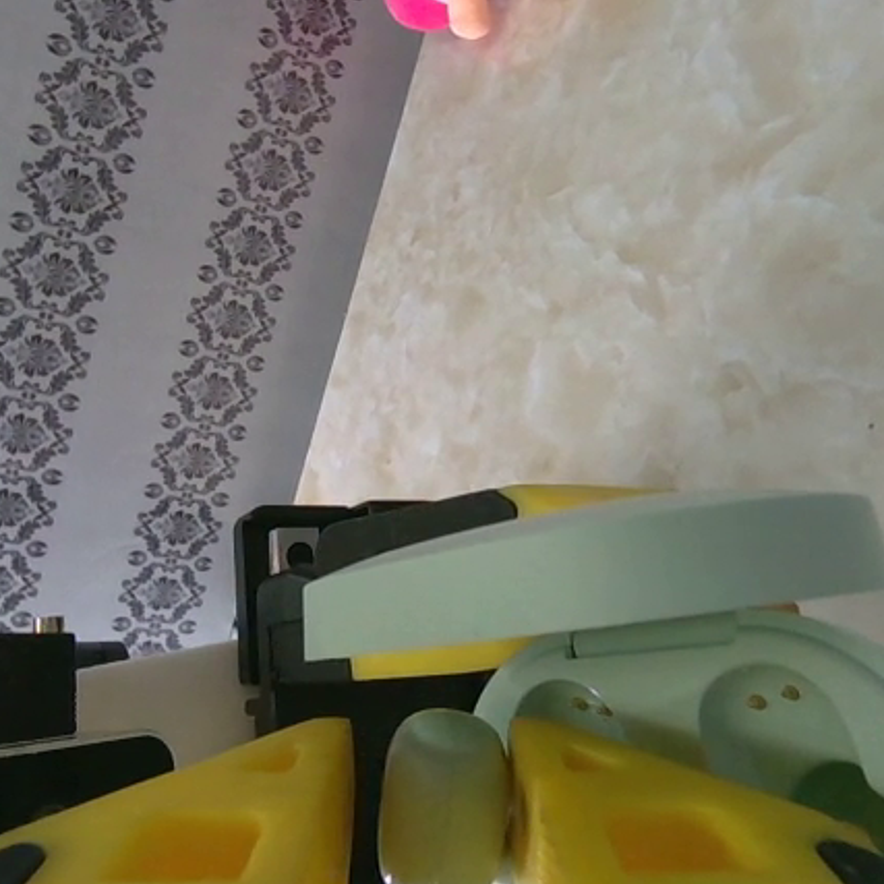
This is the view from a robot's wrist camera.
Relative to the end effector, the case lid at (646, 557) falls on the right.
